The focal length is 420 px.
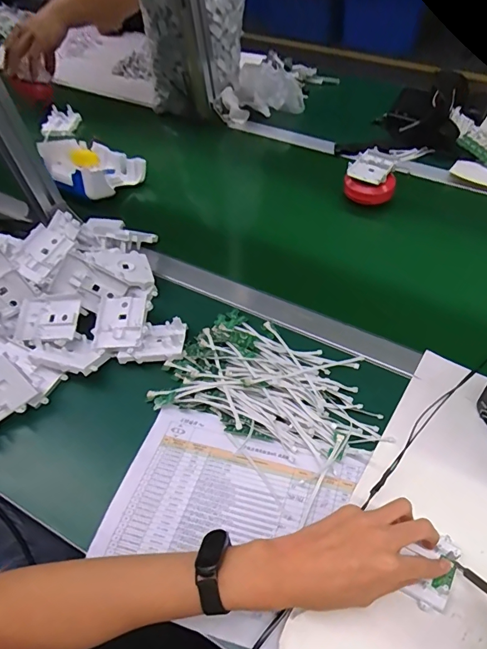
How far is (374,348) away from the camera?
53.0cm

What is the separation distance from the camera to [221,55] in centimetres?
90.1

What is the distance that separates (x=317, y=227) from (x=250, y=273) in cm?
26.7

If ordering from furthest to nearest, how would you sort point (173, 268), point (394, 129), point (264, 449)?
point (394, 129) → point (173, 268) → point (264, 449)

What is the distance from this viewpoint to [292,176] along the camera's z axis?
3.426 feet

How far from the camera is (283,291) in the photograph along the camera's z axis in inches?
51.50

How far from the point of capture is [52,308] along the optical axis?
22.92 inches

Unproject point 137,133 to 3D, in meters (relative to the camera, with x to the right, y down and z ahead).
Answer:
(-0.227, -0.418, 1.058)

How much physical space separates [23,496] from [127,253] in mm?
351

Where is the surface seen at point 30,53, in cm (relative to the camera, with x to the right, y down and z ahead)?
(-39.1, -50.1, 94.1)

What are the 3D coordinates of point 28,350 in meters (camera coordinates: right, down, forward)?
(-0.259, 0.038, 0.557)

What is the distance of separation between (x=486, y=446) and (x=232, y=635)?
12.65 inches

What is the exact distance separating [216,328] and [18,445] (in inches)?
10.73

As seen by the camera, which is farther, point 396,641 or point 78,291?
point 78,291

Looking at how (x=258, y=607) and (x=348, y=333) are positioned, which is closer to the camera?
(x=258, y=607)

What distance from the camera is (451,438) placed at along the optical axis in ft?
1.399

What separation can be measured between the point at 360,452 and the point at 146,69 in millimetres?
1037

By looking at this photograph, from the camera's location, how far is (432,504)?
0.389 metres

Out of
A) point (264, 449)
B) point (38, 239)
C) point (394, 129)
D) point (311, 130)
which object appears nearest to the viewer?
point (264, 449)

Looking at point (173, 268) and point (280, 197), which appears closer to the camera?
point (173, 268)

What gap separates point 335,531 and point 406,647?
5.01 inches

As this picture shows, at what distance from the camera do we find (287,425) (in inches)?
18.11

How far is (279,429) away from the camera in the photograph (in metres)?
0.458
